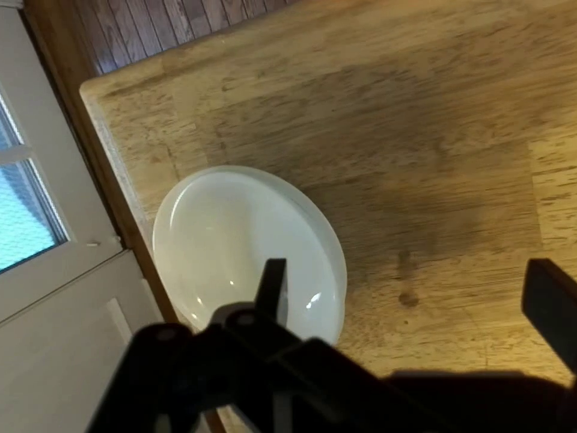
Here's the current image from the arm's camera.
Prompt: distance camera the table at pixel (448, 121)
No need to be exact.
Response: 25 cm.

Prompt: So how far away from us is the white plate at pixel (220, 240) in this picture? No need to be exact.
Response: 31 cm.

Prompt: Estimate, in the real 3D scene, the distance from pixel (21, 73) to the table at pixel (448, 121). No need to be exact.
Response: 149 cm.

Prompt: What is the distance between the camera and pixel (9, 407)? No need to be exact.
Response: 119 cm.

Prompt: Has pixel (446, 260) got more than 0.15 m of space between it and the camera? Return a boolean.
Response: True

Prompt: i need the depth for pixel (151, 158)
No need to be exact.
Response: 33 cm.

